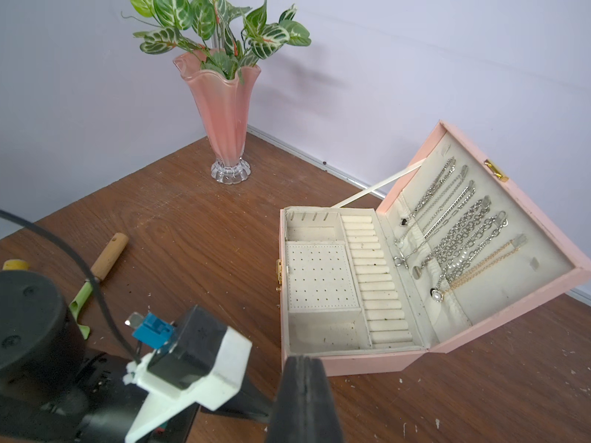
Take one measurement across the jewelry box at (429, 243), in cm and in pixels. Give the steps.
Actual size ≈ 29.1 cm
Edges: (281, 319), (525, 195)
Apparent size = √((525 - 281)² + (319 - 195)²) = 274 px
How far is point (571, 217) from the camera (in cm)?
43.2
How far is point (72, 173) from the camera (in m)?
0.51
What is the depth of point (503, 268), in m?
0.26
